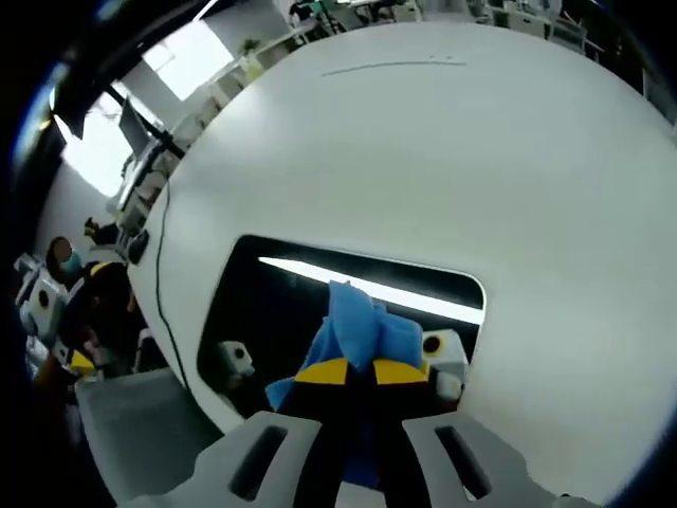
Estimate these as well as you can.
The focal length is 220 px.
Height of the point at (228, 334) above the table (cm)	0.0
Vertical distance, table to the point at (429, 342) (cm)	1.6
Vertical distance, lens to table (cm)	14.1
